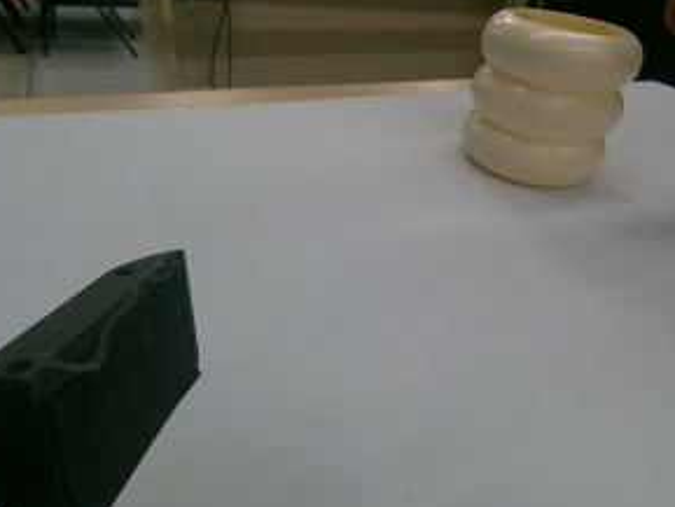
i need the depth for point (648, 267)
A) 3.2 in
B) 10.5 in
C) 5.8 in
B) 10.5 in

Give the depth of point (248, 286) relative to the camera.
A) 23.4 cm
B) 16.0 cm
A) 23.4 cm

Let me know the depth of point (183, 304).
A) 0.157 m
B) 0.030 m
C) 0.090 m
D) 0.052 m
C) 0.090 m

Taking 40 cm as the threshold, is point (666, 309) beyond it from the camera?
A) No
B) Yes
A) No

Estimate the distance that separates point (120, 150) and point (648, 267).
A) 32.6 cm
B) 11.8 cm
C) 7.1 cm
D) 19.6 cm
A) 32.6 cm

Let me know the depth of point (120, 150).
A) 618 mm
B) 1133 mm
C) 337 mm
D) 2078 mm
C) 337 mm

